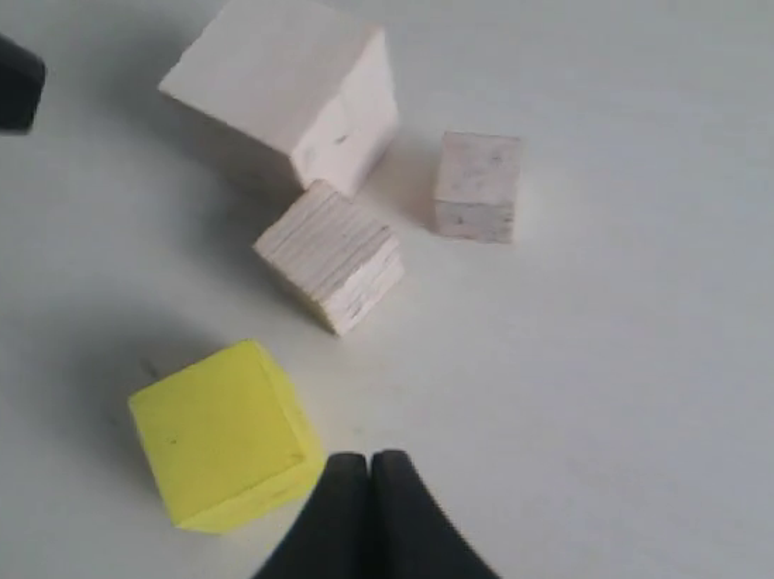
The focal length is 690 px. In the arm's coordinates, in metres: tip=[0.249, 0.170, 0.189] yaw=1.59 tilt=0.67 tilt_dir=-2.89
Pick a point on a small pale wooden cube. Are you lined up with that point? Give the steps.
Small pale wooden cube: pixel (336, 254)
Spot straight below the gripper: (433, 514)
Offset right in the image ≈ -0.041 m
Offset up in the image ≈ 0.115 m
Image right, in the arm's axes = (cos(yaw), sin(yaw)) = (cos(1.59), sin(1.59)) = (-0.019, 1.000)
Image up, in the arm's axes = (-sin(yaw), cos(yaw)) = (-1.000, -0.019)
Move = offset right · image right + offset up · image up = -0.041 · (-0.019, 1.000) + 0.115 · (-1.000, -0.019) = (-0.114, -0.043) m
Goal = tip + move = (0.249, 0.170) + (-0.114, -0.043) = (0.135, 0.127) m
Distance to move = √((-0.114)² + (-0.043)²) = 0.122 m
Lined up (within 0.02 m)? 0.122 ≥ 0.02, so no
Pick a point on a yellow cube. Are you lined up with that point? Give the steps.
Yellow cube: pixel (231, 447)
Spot straight below the gripper: (433, 514)
Offset right in the image ≈ -0.079 m
Offset up in the image ≈ 0.025 m
Image right, in the arm's axes = (cos(yaw), sin(yaw)) = (cos(1.59), sin(1.59)) = (-0.019, 1.000)
Image up, in the arm's axes = (-sin(yaw), cos(yaw)) = (-1.000, -0.019)
Move = offset right · image right + offset up · image up = -0.079 · (-0.019, 1.000) + 0.025 · (-1.000, -0.019) = (-0.023, -0.079) m
Goal = tip + move = (0.249, 0.170) + (-0.023, -0.079) = (0.226, 0.091) m
Distance to move = √((-0.023)² + (-0.079)²) = 0.082 m
Lined up (within 0.02 m)? 0.082 ≥ 0.02, so no
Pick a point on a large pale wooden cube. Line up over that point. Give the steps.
Large pale wooden cube: pixel (288, 81)
Spot straight below the gripper: (433, 514)
Offset right in the image ≈ -0.060 m
Offset up in the image ≈ 0.192 m
Image right, in the arm's axes = (cos(yaw), sin(yaw)) = (cos(1.59), sin(1.59)) = (-0.019, 1.000)
Image up, in the arm's axes = (-sin(yaw), cos(yaw)) = (-1.000, -0.019)
Move = offset right · image right + offset up · image up = -0.060 · (-0.019, 1.000) + 0.192 · (-1.000, -0.019) = (-0.191, -0.064) m
Goal = tip + move = (0.249, 0.170) + (-0.191, -0.064) = (0.058, 0.106) m
Distance to move = √((-0.191)² + (-0.064)²) = 0.201 m
Already lined up (within 0.02 m)? 0.201 ≥ 0.02, so no
